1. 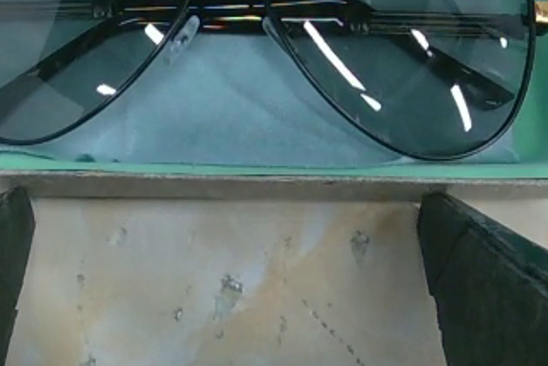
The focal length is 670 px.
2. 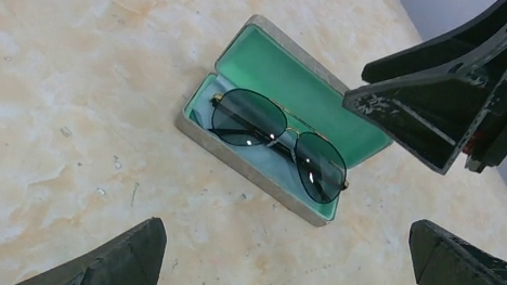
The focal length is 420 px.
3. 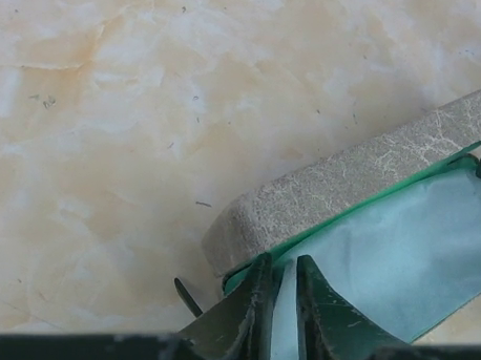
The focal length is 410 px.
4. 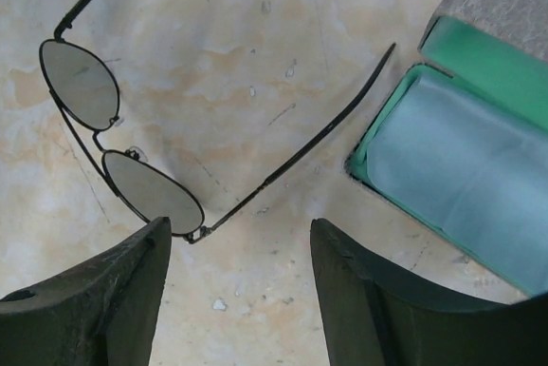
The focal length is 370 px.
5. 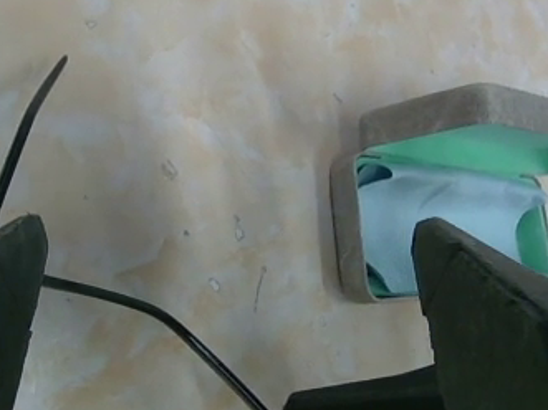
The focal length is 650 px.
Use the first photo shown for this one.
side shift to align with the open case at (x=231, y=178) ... right: 0.001 meters
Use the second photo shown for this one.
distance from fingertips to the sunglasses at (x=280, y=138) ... 0.236 meters
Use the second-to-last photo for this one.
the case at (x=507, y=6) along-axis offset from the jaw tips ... 0.023 meters
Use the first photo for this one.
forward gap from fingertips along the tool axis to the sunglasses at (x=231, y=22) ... 0.039 meters
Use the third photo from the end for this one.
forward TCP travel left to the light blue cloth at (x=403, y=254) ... 0.030 meters
